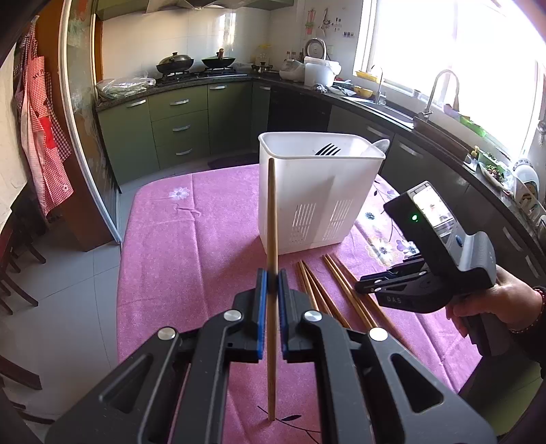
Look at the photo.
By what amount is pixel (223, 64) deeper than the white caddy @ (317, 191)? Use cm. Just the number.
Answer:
119
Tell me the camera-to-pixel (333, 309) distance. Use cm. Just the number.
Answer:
24
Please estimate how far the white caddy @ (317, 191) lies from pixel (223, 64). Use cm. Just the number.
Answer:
187
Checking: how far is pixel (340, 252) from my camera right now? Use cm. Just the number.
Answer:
31
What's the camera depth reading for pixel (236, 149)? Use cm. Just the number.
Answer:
191
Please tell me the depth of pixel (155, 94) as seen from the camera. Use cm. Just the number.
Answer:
114
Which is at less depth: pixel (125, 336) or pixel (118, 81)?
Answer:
pixel (125, 336)
